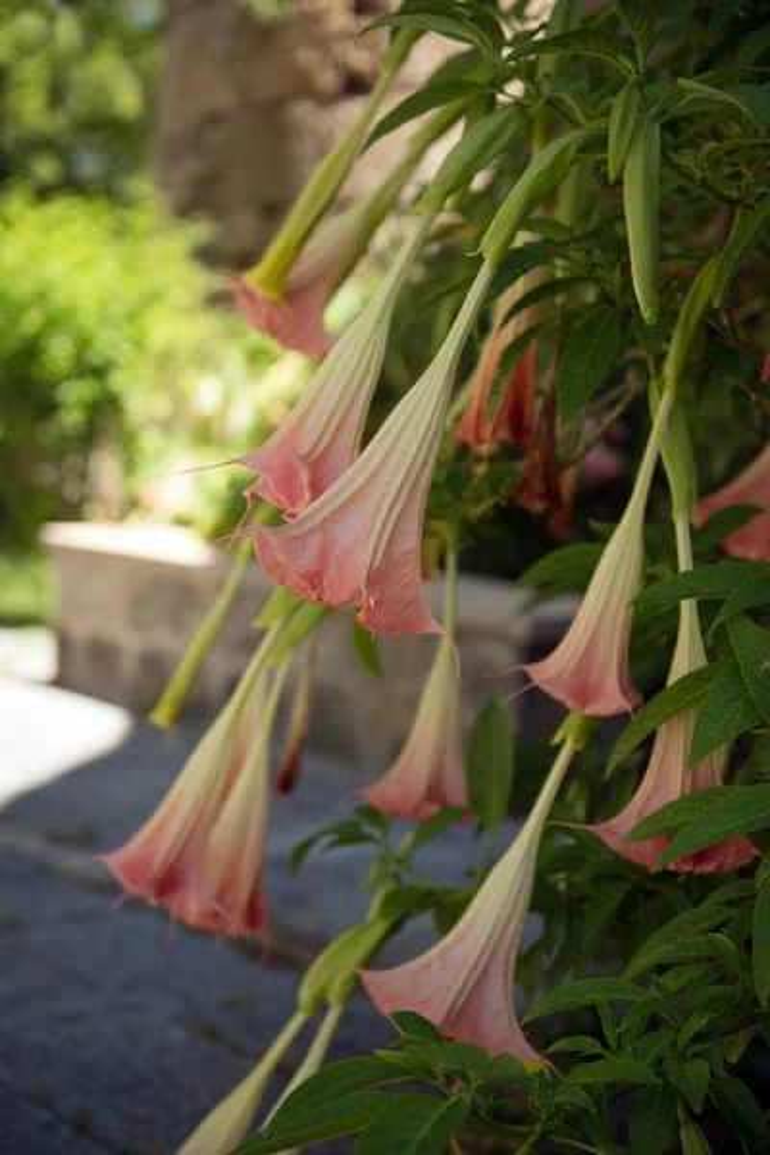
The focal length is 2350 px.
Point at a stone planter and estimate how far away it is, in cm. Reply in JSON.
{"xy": [179, 586], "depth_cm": 454.6}
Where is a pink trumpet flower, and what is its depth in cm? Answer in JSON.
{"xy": [378, 507], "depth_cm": 126.4}
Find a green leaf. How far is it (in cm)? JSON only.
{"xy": [489, 765], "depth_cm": 166.9}
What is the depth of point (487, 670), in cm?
366.6
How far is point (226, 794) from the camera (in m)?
1.585
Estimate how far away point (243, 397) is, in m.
5.330
